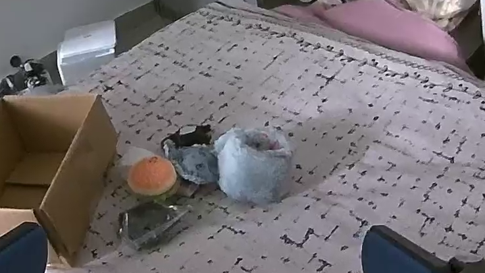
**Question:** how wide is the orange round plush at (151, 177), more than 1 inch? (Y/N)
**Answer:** Y

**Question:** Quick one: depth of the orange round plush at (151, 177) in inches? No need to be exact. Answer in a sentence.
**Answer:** The z-distance from the camera to the orange round plush at (151, 177) is 21 inches.

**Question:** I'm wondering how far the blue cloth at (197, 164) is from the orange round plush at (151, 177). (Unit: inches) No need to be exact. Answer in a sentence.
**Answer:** Going straight from the orange round plush at (151, 177) to the blue cloth at (197, 164) covers 2 inches.

